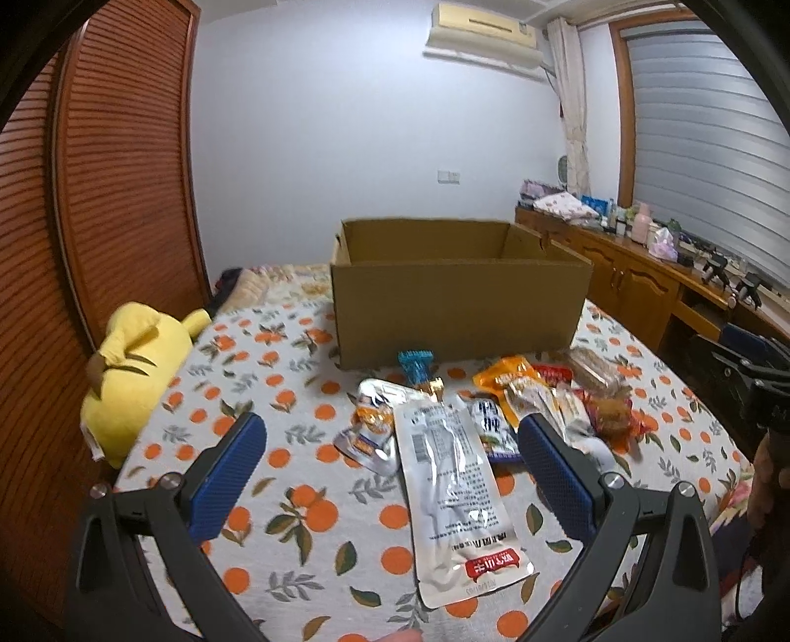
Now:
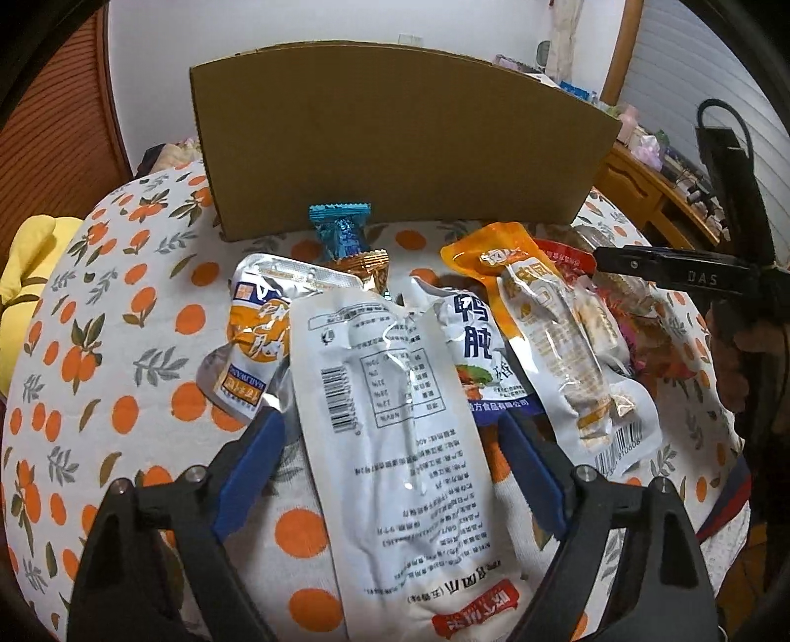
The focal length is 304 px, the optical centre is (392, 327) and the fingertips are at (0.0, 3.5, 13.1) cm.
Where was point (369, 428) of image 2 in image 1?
[435, 459]
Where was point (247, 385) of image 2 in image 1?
[368, 445]
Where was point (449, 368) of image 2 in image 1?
[475, 436]
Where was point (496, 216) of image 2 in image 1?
[513, 351]
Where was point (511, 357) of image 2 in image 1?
[512, 433]
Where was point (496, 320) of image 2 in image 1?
[504, 413]
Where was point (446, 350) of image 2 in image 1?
[474, 428]
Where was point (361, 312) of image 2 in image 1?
[431, 409]
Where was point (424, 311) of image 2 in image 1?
[463, 410]
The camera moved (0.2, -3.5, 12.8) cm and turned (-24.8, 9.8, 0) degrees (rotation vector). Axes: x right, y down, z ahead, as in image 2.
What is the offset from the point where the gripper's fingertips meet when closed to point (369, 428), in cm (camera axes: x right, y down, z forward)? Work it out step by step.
In image 1: (435, 459)
Lens distortion: too large to triangulate
Depth ~ 10.4 cm
Right of the camera = (x - centre x) * depth / focal length = (369 - 392) * 10.4 / 304 = -0.8 cm
Down from the camera = (y - centre y) * depth / focal length = (428 - 327) * 10.4 / 304 = 3.5 cm
Offset = (right, down, depth) - fingertips = (-0.8, 3.5, 10.4) - (0.0, 3.5, 13.1) = (-0.8, 0.0, -2.7) cm
Is that point where the fingertips would close? maybe
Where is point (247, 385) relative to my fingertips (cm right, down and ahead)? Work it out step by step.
In image 1: (368, 445)
Lens distortion: too large to triangulate
Depth ~ 11.9 cm
Right of the camera ~ -6.3 cm
Down from the camera ~ 2.5 cm
Offset = (right, down, depth) - fingertips = (-6.3, 2.5, 11.9) - (0.0, 3.5, 13.1) = (-6.3, -1.0, -1.2) cm
Is that point where the fingertips would close? no
